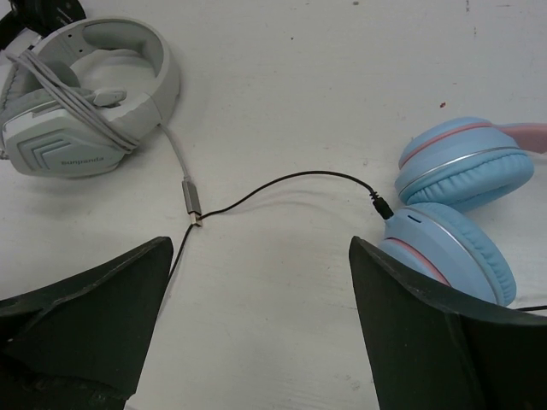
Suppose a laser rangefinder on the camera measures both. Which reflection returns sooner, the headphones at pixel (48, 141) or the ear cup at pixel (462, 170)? the ear cup
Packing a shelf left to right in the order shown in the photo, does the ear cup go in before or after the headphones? after
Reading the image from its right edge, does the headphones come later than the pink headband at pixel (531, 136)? yes
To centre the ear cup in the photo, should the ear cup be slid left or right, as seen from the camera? left
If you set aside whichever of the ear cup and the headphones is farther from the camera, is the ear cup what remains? yes
